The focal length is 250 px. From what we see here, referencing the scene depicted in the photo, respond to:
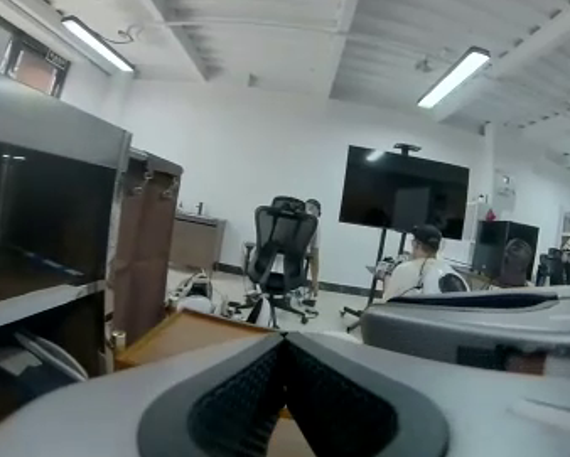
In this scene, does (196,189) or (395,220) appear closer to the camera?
(395,220)

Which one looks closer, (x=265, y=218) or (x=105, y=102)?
(x=265, y=218)

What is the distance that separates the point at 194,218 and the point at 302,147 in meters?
1.717

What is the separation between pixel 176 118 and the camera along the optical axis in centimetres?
333.7

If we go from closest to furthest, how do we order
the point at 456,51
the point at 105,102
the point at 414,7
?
the point at 414,7, the point at 456,51, the point at 105,102

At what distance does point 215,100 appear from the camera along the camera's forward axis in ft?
10.951

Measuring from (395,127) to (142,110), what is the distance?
12.485 feet

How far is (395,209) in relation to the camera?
7.209 feet

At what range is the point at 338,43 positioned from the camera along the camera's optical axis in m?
2.096

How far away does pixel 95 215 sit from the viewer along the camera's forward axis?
433 mm

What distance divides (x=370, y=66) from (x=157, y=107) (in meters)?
3.054

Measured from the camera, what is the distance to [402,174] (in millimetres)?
2176

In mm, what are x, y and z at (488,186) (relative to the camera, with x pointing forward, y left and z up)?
(3151, -2997, 577)

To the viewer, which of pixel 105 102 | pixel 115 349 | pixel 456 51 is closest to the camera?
pixel 115 349

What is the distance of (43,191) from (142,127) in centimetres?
358.9

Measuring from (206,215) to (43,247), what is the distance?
2.976m

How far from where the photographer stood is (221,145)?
3354mm

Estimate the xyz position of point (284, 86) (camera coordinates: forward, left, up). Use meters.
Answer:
(3.331, 0.003, 2.039)

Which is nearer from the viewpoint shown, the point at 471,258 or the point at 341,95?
the point at 471,258

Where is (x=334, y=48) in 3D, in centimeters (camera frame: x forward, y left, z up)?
(218.1, -51.5, 181.0)

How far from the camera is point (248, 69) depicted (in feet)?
10.372

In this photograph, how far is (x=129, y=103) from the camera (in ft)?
10.906

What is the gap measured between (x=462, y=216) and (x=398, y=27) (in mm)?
1906
